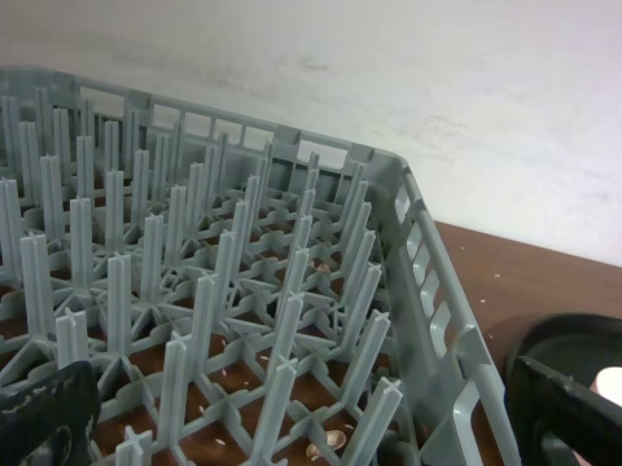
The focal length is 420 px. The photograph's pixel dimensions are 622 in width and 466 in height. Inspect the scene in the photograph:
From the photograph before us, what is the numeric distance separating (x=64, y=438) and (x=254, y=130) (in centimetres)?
48.0

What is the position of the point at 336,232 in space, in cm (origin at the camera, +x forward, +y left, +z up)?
(50.7, -3.0, 0.1)

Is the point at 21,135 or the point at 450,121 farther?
the point at 450,121

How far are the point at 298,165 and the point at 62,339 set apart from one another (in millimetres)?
385

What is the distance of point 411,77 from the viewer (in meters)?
0.553

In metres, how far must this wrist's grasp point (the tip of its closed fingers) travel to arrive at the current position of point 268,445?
0.158

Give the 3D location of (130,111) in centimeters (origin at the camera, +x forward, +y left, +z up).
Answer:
(51.6, 22.4, 15.0)

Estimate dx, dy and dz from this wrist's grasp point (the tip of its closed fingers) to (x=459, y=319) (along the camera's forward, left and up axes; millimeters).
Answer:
(167, -94, -20)

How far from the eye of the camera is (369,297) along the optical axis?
1.012 feet

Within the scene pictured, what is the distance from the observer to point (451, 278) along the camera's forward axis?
0.297m

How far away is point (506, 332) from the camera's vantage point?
435mm

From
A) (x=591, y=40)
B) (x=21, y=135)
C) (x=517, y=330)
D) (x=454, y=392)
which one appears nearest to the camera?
(x=454, y=392)

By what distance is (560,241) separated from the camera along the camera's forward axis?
64.7 cm

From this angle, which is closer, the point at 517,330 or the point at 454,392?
the point at 454,392

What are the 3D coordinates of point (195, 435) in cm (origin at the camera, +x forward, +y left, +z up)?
(24.9, 6.9, -12.1)

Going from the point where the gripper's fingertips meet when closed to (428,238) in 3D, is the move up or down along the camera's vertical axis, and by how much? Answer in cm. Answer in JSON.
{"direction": "up", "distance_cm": 2.9}

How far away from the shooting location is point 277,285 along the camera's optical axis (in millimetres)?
388

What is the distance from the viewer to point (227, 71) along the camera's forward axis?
56.6 cm

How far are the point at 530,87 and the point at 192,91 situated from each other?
1.482 feet

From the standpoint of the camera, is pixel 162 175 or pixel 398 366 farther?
pixel 162 175

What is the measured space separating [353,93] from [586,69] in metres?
0.296

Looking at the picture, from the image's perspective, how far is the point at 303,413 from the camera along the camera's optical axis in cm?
26.9

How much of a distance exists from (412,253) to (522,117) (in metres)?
0.315

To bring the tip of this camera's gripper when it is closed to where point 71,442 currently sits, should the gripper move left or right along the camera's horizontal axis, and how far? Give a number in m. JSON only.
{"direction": "left", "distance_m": 0.047}

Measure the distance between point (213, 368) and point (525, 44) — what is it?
526 mm

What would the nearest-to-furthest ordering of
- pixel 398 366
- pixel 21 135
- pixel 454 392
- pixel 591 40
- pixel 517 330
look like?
pixel 454 392
pixel 398 366
pixel 21 135
pixel 517 330
pixel 591 40

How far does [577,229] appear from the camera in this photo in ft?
2.085
